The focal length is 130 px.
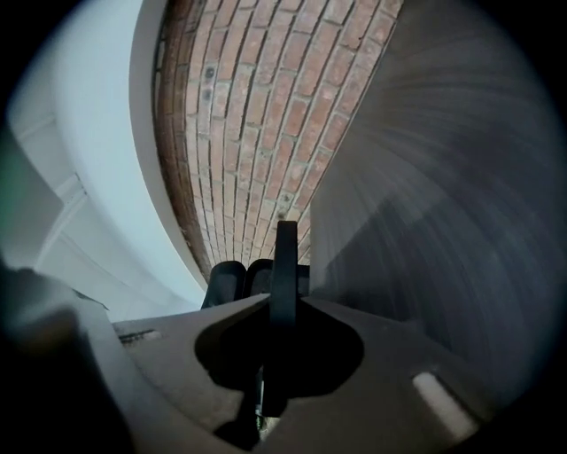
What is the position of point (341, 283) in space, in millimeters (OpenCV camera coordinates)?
(82, 83, 178)

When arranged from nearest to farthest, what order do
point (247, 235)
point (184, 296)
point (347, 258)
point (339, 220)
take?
1. point (347, 258)
2. point (339, 220)
3. point (247, 235)
4. point (184, 296)

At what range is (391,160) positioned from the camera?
0.458ft

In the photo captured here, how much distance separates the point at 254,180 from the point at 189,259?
35.86 inches

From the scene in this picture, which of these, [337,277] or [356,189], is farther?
[356,189]

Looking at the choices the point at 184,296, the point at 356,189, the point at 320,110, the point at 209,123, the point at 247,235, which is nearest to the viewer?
the point at 356,189

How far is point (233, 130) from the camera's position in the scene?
36.2 centimetres

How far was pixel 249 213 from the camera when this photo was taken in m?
0.602

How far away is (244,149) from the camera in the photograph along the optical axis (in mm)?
404

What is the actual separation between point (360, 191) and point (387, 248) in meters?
0.118

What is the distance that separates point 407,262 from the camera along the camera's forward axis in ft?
0.301

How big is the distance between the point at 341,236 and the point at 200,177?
1.914ft

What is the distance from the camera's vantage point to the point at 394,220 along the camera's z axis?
119 mm

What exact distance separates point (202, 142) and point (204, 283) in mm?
1520

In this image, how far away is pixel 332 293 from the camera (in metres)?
0.189

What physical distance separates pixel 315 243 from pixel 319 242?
2.3cm

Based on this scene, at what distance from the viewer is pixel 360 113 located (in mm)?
251

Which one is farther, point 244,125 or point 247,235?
point 247,235

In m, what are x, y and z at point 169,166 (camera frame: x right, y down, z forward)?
(-0.526, -0.275, 0.467)

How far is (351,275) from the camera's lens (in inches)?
6.46

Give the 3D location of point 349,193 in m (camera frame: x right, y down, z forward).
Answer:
(0.122, -0.062, 0.234)

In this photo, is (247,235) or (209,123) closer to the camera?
(209,123)

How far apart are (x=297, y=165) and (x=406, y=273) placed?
415mm
